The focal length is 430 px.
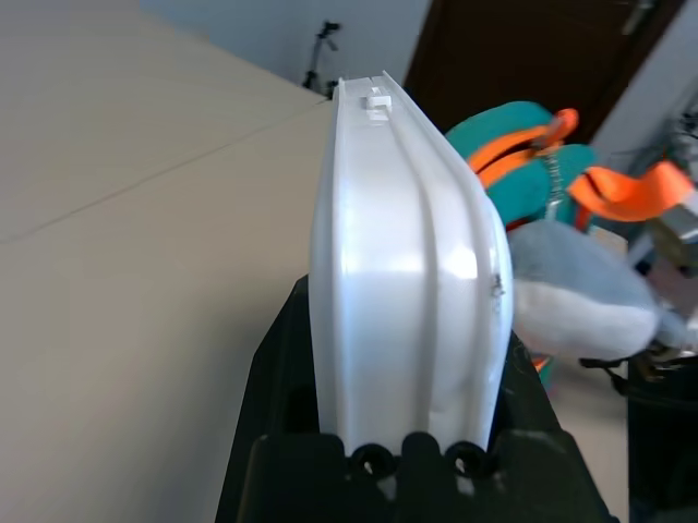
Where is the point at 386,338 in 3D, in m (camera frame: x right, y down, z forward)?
(0.006, 0.012, 0.070)

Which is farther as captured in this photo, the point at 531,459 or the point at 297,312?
the point at 297,312

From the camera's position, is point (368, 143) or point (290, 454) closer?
point (290, 454)

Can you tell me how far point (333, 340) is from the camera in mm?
70

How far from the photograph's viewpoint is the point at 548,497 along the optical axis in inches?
2.26

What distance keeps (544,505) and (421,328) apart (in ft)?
0.094

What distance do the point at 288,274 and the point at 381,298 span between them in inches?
14.59

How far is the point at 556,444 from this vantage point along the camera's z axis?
2.53 inches

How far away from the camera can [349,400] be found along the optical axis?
71mm

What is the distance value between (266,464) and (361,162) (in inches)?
2.15

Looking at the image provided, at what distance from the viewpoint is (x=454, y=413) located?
71 millimetres

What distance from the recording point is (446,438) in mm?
71

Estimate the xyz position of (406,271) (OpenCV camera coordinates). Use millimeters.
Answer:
(9, 2, 69)

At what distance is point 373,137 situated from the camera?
0.092 metres

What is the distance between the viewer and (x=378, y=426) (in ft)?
0.235

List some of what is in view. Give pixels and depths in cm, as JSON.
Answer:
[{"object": "pencil case", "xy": [404, 251], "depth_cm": 7.0}]

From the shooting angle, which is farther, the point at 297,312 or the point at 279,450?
the point at 297,312
